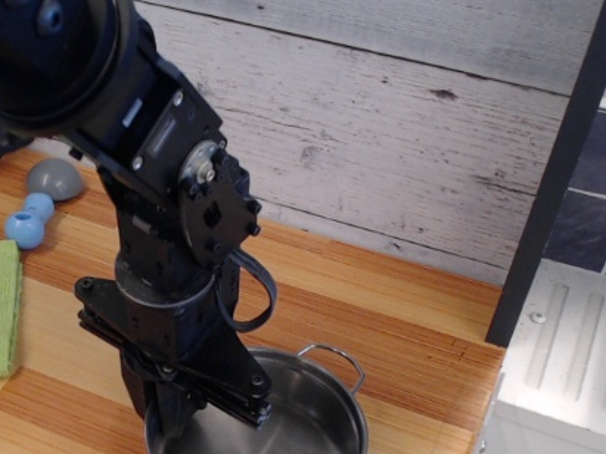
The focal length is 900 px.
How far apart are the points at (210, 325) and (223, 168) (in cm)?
10.3
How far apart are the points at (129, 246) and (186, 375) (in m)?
0.078
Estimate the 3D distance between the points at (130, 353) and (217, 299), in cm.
5.0
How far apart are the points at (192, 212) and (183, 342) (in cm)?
8.5
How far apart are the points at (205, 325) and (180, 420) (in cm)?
5.4
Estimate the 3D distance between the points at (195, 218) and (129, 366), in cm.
11.9
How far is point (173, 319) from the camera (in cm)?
35.6
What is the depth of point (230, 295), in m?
0.391
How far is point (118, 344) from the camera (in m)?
0.405
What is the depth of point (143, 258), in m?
0.338
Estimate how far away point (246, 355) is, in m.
0.382
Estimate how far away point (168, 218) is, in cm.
32.2
